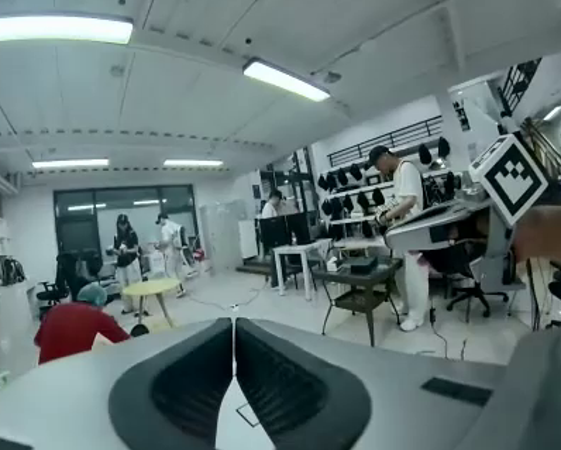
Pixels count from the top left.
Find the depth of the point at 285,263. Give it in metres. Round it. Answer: About 3.70 metres.
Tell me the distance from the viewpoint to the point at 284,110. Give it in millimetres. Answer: About 3259 millimetres.
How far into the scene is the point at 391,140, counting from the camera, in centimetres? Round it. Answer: About 791 centimetres.
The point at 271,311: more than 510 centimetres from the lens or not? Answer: Nope.
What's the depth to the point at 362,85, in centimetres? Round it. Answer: About 281 centimetres.
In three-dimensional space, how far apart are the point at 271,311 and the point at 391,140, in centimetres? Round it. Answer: About 811 centimetres.
